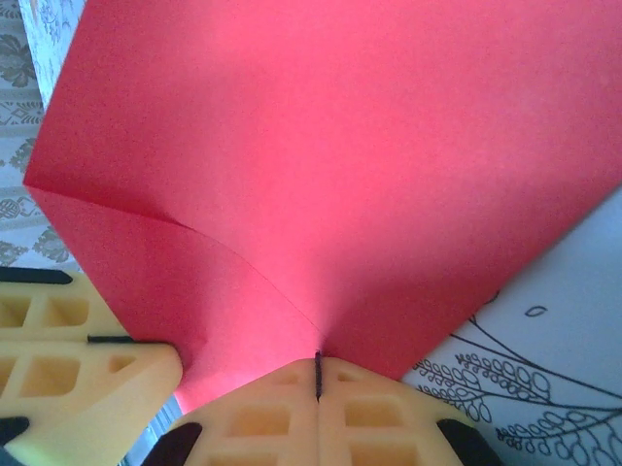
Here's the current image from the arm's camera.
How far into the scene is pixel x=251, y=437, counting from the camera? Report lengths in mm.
Approx. 58 millimetres.
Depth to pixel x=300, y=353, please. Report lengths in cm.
Approx. 9.6 centimetres.
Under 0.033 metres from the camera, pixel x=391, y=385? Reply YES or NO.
NO.
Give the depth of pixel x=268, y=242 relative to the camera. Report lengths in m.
Approx. 0.087 metres.
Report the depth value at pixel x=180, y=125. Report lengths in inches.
Approx. 3.1 inches.
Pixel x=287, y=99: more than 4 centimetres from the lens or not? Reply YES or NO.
YES.
